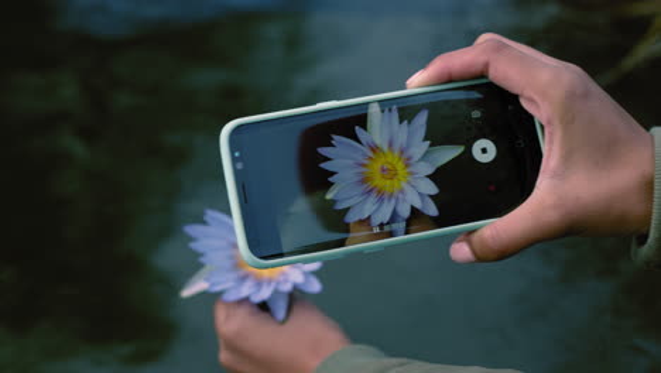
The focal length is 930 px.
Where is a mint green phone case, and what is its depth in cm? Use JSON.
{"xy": [339, 249], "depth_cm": 44.0}
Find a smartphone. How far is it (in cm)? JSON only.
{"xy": [376, 170], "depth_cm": 44.5}
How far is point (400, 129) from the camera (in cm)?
44.7
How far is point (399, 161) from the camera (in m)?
0.447
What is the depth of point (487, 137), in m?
0.447
